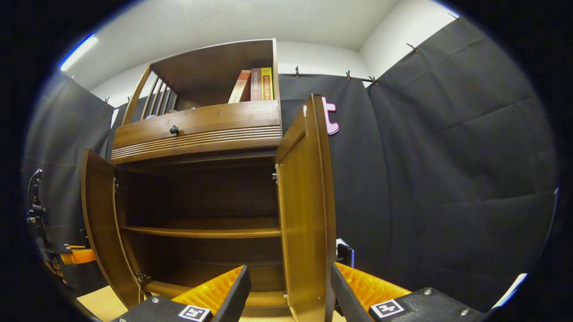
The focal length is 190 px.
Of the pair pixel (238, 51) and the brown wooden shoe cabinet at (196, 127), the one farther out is pixel (238, 51).
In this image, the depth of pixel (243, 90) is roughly 698 millimetres.
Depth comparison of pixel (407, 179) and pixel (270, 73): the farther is pixel (407, 179).
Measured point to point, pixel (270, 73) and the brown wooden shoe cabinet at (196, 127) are 471 millimetres apart.
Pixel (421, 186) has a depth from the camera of 743 millimetres.
